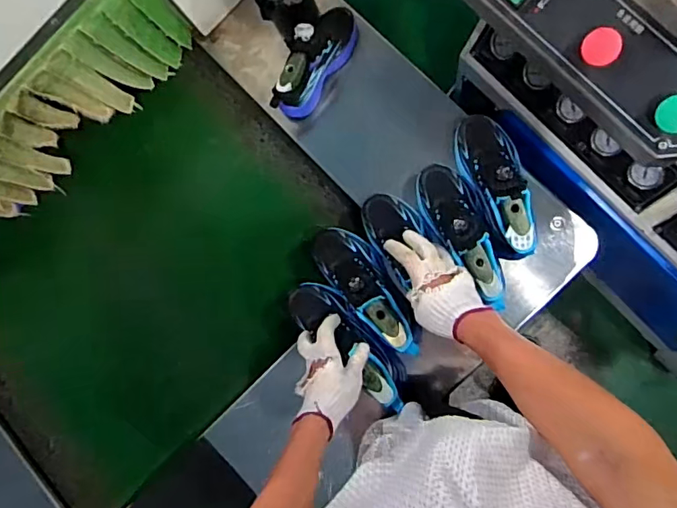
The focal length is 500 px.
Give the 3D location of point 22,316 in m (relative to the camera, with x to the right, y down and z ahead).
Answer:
(-0.640, 0.128, 1.025)

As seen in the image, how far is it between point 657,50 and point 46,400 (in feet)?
3.790

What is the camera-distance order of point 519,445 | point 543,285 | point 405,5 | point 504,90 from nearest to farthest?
point 519,445 → point 543,285 → point 504,90 → point 405,5

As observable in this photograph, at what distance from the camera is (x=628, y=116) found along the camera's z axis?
58.0 centimetres

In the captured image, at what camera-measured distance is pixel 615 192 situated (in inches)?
33.69

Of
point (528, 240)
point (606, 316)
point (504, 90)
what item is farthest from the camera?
point (606, 316)

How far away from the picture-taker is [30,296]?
3.381 ft

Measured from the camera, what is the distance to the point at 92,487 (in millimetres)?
949

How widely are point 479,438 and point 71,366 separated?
865 millimetres

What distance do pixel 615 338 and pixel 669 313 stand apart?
0.413 metres

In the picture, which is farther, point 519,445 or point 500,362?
point 500,362

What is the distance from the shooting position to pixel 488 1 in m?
0.627

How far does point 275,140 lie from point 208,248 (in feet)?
0.845

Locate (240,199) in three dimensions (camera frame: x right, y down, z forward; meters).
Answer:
(-0.189, -0.106, 0.974)

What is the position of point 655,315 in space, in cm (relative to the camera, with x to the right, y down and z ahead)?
(68.4, 13.3, 107.0)

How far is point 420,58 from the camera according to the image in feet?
5.294

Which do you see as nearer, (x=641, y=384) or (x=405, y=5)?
(x=641, y=384)

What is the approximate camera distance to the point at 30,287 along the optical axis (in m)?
1.031

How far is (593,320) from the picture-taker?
139.1cm

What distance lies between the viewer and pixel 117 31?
0.818 meters

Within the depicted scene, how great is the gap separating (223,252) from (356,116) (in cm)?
37.0

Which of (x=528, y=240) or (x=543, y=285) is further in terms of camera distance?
(x=543, y=285)

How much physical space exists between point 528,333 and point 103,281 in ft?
3.654
